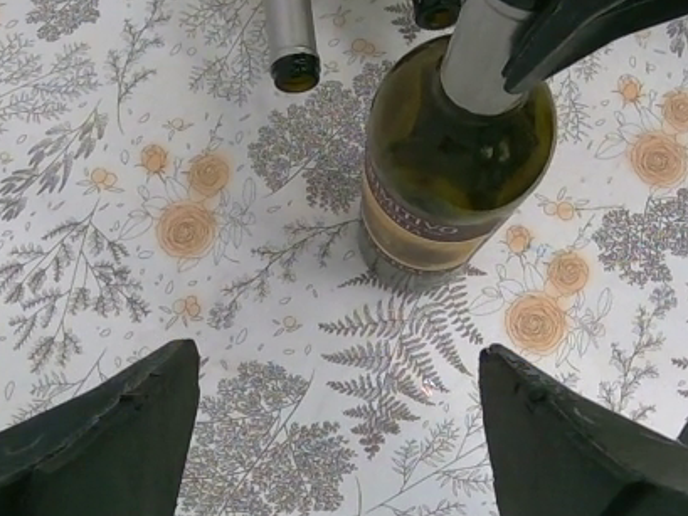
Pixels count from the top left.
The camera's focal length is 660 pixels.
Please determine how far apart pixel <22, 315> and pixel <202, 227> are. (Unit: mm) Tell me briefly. Just about 129 mm.
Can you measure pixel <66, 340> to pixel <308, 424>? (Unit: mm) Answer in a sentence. My estimate is 165 mm.
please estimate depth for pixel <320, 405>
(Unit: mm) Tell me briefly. Looks like 413 mm.
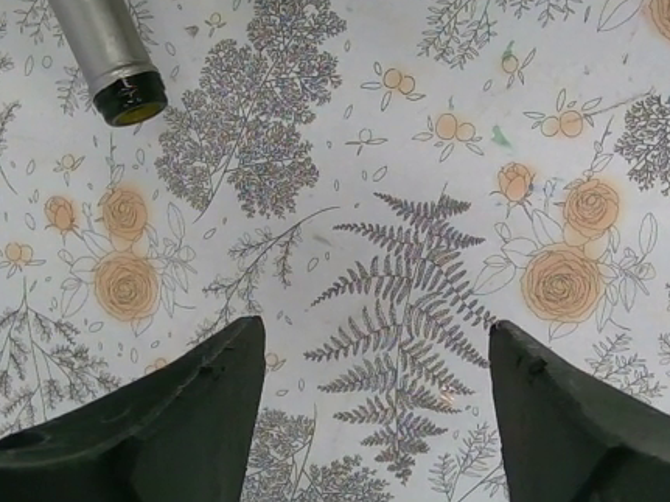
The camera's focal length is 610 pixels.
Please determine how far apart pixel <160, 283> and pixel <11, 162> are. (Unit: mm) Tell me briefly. Just about 111 mm.
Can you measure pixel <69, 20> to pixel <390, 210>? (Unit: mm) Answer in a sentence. My estimate is 166 mm.
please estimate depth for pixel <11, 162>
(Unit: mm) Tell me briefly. Looks like 358 mm.
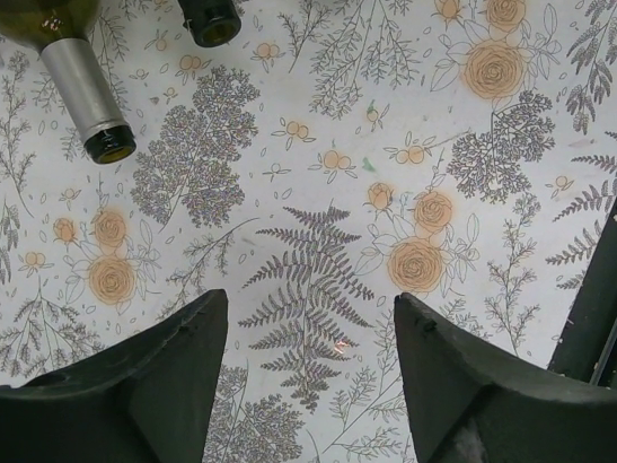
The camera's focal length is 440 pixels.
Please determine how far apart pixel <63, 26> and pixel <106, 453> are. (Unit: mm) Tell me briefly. Just about 270 mm.
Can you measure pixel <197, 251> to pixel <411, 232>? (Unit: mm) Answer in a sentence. My estimate is 162 mm.
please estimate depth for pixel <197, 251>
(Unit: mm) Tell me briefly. Looks like 342 mm.
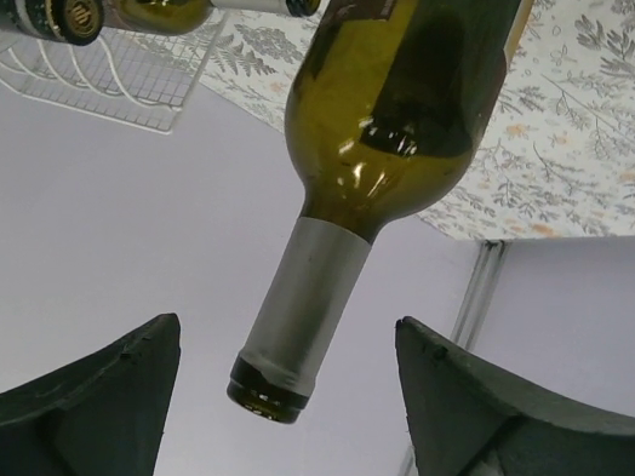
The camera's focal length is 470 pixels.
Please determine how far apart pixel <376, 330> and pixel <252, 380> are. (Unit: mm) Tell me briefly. Just about 625 mm.
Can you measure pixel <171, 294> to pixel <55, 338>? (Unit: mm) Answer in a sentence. My estimate is 149 mm.
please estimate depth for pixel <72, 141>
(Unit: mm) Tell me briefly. Looks like 573 mm.
